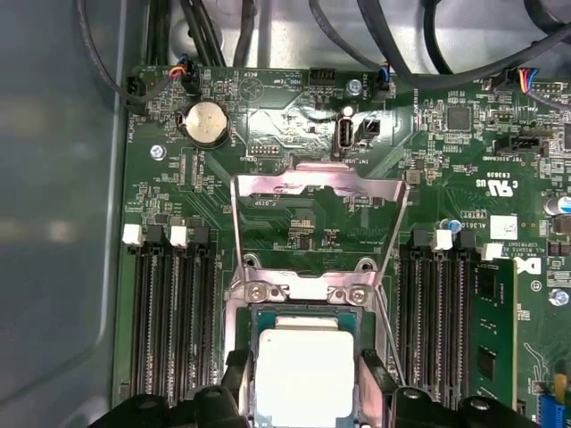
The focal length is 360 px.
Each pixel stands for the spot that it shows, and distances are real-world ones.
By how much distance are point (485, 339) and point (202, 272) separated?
0.129 m

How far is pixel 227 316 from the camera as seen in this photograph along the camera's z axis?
0.165 metres

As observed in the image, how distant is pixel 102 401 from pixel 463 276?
0.580 ft

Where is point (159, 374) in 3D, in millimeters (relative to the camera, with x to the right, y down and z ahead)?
(-58, 74, 164)

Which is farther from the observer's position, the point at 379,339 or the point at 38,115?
the point at 379,339

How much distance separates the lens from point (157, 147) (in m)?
0.171

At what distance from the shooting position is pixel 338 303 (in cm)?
16.3

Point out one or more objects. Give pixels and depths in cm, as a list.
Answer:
- motherboard [294, 117]: 17.2 cm
- metal load plate [317, 191]: 17.1 cm
- cpu [303, 375]: 15.5 cm

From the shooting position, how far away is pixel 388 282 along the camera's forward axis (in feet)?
0.548

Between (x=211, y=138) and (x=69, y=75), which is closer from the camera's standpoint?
(x=69, y=75)

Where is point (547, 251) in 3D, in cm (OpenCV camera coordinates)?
(12.7, 1.6, 16.9)

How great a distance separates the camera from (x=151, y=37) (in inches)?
7.44

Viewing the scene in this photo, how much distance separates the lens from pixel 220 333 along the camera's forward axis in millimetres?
165

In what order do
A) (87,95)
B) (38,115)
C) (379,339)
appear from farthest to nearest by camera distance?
(379,339), (87,95), (38,115)

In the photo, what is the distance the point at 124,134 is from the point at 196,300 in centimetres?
8.7

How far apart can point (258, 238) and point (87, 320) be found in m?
0.081

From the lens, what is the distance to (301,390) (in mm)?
155

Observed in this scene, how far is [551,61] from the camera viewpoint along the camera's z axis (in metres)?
0.186
